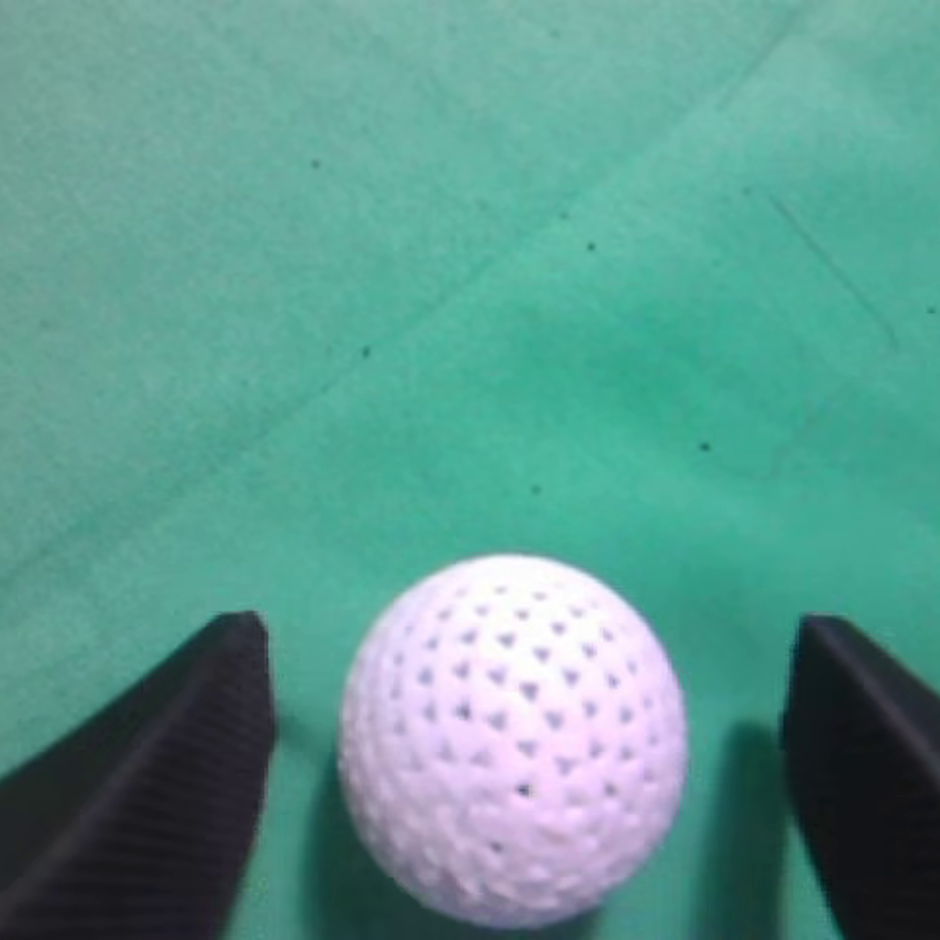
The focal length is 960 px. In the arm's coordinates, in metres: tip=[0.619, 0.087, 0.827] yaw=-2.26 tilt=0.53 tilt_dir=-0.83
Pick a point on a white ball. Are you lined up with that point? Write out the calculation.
White ball: at (516, 733)
Going straight down, the gripper lands at: (537, 691)
Error right in the picture ≈ -0.004 m
Error up in the picture ≈ -0.001 m
Picture right, in the arm's axes = (cos(yaw), sin(yaw)) = (cos(-2.26), sin(-2.26)) = (-0.636, -0.772)
Picture up, in the arm's axes = (-sin(yaw), cos(yaw)) = (0.772, -0.636)
Move = error right × picture right + error up × picture up = -0.004 × (-0.636, -0.772) + (-0.001) × (0.772, -0.636) = (0.002, 0.004) m
Target = tip + move = (0.619, 0.087) + (0.002, 0.004) = (0.621, 0.091) m
Length of the move = √(0.002² + 0.004²) = 0.004 m
Lined up (within 0.02 m)? 0.004 < 0.02, so yes
